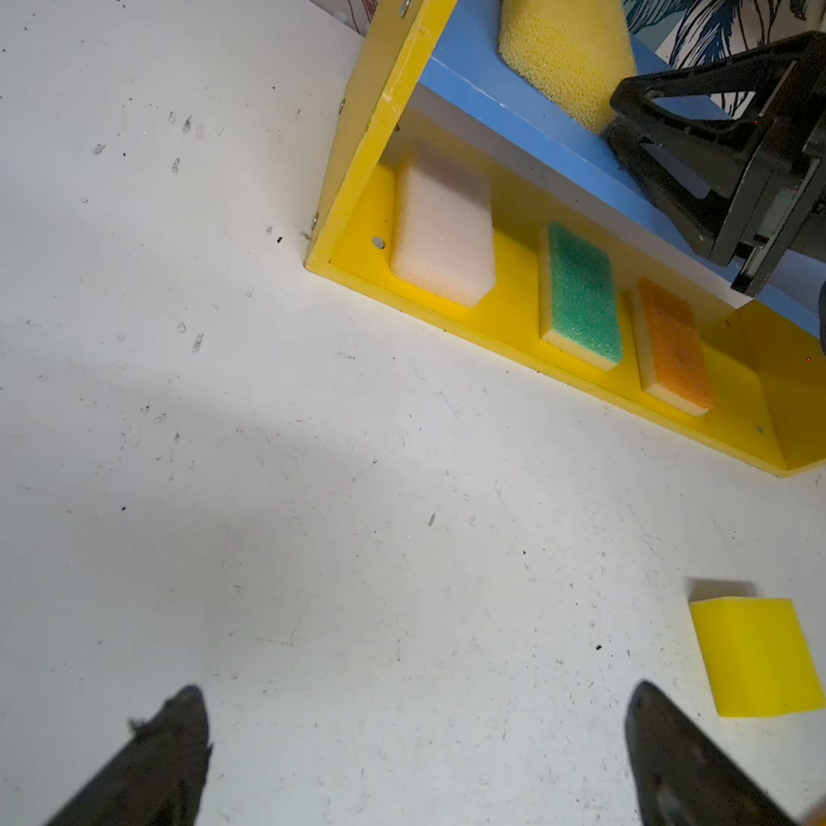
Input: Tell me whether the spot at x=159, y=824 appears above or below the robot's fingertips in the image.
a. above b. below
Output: b. below
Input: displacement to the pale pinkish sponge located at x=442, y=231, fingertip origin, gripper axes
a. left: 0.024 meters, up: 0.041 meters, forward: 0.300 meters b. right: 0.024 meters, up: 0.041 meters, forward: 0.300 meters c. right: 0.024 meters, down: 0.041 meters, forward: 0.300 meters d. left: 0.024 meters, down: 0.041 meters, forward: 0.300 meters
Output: b. right: 0.024 meters, up: 0.041 meters, forward: 0.300 meters
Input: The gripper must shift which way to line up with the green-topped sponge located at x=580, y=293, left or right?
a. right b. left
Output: a. right
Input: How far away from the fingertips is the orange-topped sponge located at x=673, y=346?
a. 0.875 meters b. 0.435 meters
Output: b. 0.435 meters
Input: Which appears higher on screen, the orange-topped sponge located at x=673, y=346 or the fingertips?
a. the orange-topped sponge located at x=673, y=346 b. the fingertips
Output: a. the orange-topped sponge located at x=673, y=346
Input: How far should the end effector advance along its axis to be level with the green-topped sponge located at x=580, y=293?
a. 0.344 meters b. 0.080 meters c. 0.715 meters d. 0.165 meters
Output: a. 0.344 meters
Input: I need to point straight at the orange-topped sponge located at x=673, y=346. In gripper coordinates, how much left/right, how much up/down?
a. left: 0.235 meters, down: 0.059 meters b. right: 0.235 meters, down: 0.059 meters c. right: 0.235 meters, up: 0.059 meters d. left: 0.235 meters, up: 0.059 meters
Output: b. right: 0.235 meters, down: 0.059 meters
